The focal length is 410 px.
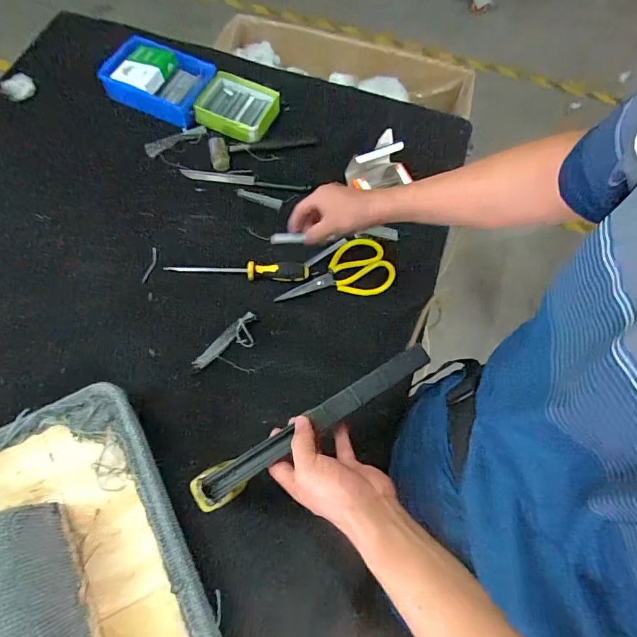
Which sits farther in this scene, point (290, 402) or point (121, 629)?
point (290, 402)

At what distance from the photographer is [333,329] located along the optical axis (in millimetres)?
705

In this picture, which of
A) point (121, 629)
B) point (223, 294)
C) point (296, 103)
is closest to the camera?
point (121, 629)

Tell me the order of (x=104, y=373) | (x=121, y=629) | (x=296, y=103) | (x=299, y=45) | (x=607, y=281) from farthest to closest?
(x=299, y=45) → (x=296, y=103) → (x=104, y=373) → (x=121, y=629) → (x=607, y=281)

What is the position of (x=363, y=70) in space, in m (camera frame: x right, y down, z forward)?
(0.129, -0.724, 1.230)

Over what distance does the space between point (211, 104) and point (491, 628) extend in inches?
37.48

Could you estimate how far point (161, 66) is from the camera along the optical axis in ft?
2.690

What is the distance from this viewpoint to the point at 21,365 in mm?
621

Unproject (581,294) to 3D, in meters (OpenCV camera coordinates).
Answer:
(0.182, -0.017, 0.294)

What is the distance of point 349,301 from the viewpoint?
719 mm

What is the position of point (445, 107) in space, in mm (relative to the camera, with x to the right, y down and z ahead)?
(361, -601, 1208)

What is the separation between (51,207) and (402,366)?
65.1 centimetres

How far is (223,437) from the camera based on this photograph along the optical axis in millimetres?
625

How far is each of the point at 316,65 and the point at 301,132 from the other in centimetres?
55.2

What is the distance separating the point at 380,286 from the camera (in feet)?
2.381

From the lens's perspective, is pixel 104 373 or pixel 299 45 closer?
pixel 104 373

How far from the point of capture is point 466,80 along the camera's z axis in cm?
111.7

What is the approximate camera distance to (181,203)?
76.0 centimetres

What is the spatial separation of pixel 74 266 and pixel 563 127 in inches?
85.40

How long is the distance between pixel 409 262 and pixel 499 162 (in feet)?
0.981

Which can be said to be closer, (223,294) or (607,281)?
(607,281)

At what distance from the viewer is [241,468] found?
17.35 inches

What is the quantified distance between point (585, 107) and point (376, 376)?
2095 millimetres
